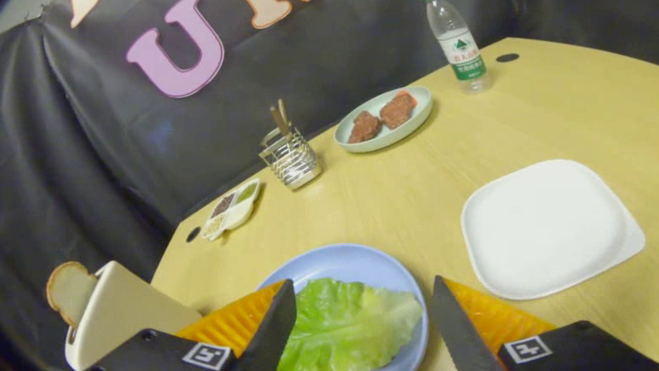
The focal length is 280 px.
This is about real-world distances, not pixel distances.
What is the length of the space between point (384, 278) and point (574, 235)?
0.17 metres

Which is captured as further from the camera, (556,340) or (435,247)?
(435,247)

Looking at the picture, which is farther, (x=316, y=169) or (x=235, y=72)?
(x=235, y=72)

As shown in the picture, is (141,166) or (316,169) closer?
(316,169)

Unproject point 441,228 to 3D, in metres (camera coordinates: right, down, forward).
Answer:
(0.111, 0.051, 0.260)

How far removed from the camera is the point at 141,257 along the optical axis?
0.76m

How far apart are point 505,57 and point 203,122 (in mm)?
851

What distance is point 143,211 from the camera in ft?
2.75

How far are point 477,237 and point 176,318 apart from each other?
0.36 metres

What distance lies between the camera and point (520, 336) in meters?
0.07

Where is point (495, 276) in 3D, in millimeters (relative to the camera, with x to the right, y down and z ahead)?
(127, 84, 180)

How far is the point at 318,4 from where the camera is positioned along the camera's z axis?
2.065ft

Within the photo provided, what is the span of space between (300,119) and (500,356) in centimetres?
81.5

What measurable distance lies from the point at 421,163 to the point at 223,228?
405 mm

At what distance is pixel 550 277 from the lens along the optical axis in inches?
5.80

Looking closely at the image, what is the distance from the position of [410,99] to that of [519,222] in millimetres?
392

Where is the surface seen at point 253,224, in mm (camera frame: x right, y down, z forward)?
(-144, 84, 505)

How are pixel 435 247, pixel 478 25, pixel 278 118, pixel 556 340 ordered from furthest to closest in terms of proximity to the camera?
pixel 478 25
pixel 278 118
pixel 435 247
pixel 556 340

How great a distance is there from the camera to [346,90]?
2.555 feet

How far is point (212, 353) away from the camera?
0.07 m

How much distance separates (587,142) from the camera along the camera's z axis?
0.21m

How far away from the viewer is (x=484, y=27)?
2.115 ft

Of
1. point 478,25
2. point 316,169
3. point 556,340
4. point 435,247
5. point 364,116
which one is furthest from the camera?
point 478,25
